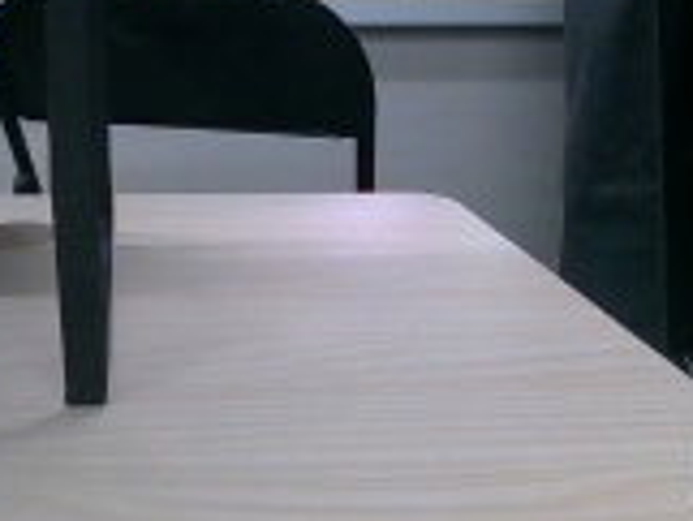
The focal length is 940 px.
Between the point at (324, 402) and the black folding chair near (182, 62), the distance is 2.4 feet.
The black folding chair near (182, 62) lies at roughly 3.2 feet from the camera.
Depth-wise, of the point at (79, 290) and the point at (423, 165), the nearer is the point at (79, 290).
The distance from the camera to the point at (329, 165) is 5.1 feet.
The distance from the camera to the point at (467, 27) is 5.1 feet.
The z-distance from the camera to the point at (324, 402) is 1.0 feet.
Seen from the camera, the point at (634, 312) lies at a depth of 4.7 feet.
